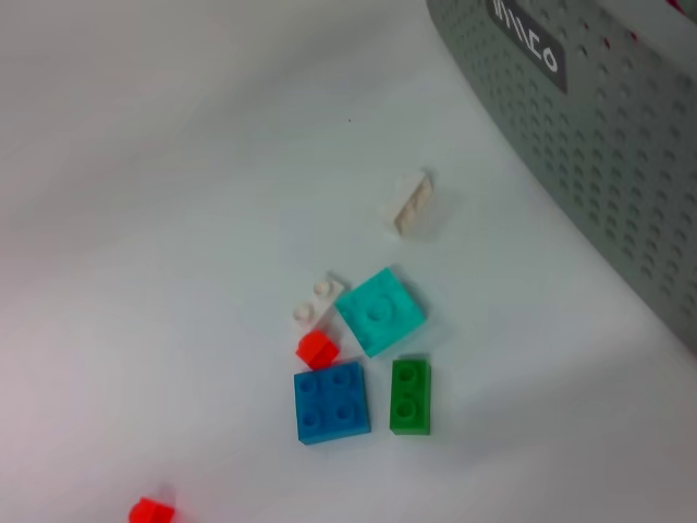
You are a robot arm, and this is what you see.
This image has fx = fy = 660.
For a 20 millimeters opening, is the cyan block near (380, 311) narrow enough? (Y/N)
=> N
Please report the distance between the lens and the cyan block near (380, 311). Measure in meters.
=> 0.308 meters
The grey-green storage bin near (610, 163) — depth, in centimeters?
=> 22.6 centimeters
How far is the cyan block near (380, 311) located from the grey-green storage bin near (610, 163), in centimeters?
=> 12.4 centimeters
